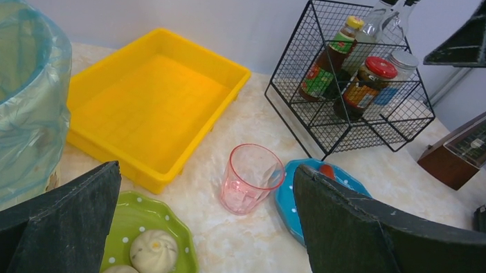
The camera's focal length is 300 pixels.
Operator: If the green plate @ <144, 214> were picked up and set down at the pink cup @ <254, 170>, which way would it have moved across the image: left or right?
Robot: right
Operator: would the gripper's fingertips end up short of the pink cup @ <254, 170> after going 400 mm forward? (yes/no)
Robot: no
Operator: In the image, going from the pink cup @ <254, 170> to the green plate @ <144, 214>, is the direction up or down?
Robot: down
